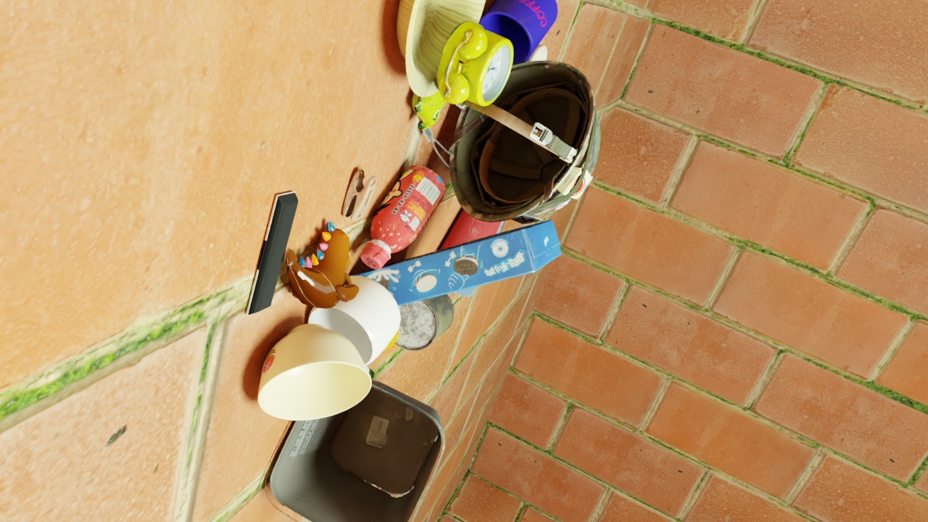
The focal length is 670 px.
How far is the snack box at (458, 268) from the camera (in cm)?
87.8
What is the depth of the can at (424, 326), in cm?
104.5
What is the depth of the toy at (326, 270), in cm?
67.7
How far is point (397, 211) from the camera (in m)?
0.787
